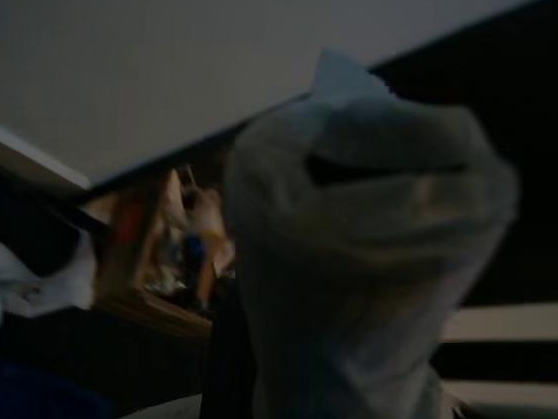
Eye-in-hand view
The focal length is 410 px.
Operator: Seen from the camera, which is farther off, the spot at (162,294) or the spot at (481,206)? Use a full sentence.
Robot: Of the spot at (162,294) and the spot at (481,206), the camera is farther from the spot at (162,294).
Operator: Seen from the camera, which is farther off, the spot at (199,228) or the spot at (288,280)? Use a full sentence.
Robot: Of the spot at (199,228) and the spot at (288,280), the camera is farther from the spot at (199,228).
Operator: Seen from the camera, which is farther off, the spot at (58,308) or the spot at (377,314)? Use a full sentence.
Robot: Of the spot at (58,308) and the spot at (377,314), the camera is farther from the spot at (58,308).
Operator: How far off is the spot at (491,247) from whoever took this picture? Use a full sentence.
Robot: Along the camera's viewing axis, the spot at (491,247) is 7.5 centimeters out.
